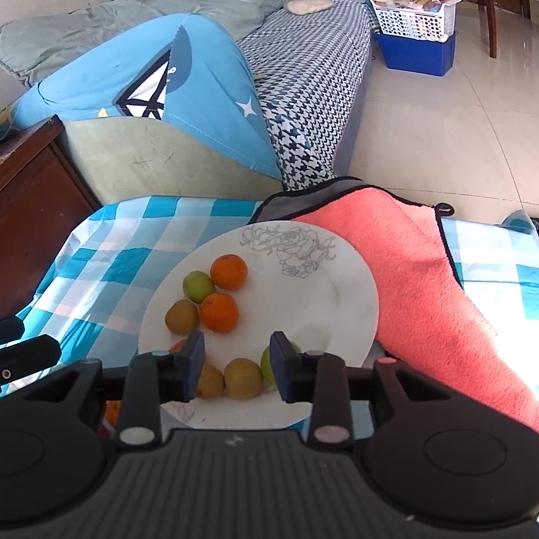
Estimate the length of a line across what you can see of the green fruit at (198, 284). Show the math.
Physical size: about 2.6 cm
Edge pixels: (186, 295), (209, 276)
Size in pixels = sqrt((209 - 186)^2 + (295 - 276)^2) = 30 px
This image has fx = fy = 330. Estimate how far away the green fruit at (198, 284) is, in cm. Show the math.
Distance from the camera = focal length * physical size / size in pixels = 330 * 2.6 / 30 = 28.6 cm
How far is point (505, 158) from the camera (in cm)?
71.6
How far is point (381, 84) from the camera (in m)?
1.240
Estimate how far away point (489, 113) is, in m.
0.877
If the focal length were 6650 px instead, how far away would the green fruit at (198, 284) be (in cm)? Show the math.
Distance from the camera = focal length * physical size / size in pixels = 6650 * 2.6 / 30 = 576.3 cm
